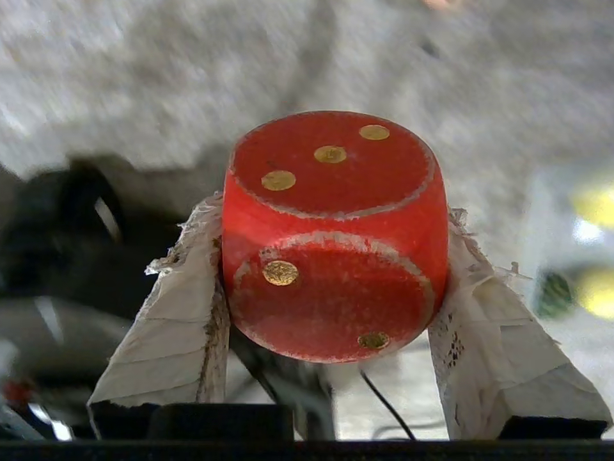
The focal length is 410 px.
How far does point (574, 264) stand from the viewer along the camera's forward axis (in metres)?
0.60

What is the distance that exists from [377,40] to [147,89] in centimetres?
25.7

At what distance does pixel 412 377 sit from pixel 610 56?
1.944 ft

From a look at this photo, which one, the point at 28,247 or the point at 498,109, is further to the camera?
the point at 498,109

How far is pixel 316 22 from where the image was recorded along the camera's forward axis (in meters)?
0.41

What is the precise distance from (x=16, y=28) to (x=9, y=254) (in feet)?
0.82

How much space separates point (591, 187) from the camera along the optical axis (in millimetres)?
472

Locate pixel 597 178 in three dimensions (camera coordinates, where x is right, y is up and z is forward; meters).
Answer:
(0.350, 0.062, 0.509)

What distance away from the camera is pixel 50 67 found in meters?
0.44

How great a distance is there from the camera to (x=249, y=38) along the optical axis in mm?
421

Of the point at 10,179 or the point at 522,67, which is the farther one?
the point at 10,179

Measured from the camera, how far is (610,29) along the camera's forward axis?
0.41 meters

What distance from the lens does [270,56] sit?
0.43m

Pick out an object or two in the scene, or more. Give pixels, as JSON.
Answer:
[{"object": "red die", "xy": [334, 237]}, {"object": "clear box", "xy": [549, 211]}]

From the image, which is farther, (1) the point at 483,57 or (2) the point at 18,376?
(1) the point at 483,57

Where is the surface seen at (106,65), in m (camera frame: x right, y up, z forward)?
(-0.222, 0.181, 0.440)

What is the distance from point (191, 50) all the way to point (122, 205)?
24.6cm

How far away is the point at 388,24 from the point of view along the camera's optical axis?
0.41 m
